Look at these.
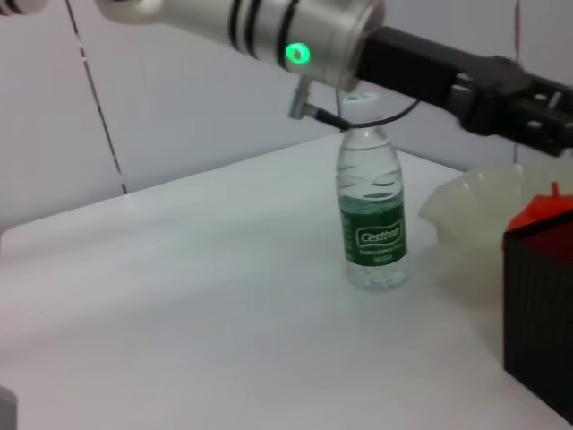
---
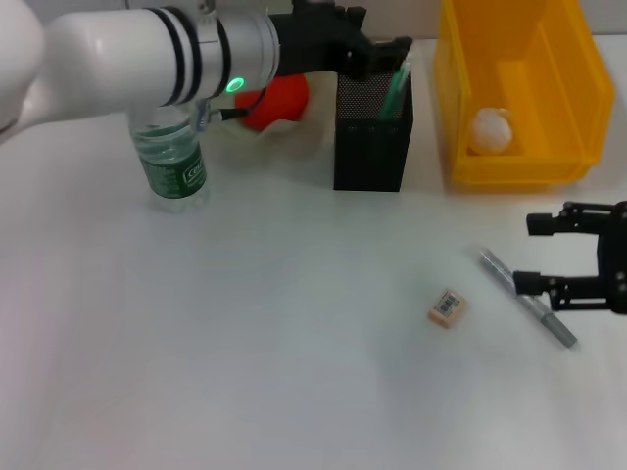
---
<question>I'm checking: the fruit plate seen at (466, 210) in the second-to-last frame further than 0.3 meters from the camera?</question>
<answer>yes</answer>
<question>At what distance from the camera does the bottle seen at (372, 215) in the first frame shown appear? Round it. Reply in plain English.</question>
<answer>The depth is 0.47 meters.</answer>
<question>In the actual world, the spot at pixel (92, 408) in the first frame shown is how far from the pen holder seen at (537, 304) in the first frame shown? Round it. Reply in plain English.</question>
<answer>The distance is about 0.33 meters.</answer>
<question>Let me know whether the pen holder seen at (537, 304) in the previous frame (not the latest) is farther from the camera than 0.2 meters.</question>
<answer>yes</answer>
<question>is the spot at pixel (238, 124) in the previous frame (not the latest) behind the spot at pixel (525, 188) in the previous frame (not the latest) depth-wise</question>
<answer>yes</answer>
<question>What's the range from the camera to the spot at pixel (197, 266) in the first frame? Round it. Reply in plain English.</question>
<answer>About 0.62 meters.</answer>
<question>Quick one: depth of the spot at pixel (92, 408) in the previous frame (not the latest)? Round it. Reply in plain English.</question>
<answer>0.43 meters, roughly.</answer>
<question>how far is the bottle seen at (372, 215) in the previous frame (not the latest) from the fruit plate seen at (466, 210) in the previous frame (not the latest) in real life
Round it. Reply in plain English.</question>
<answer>I get 0.14 meters.</answer>
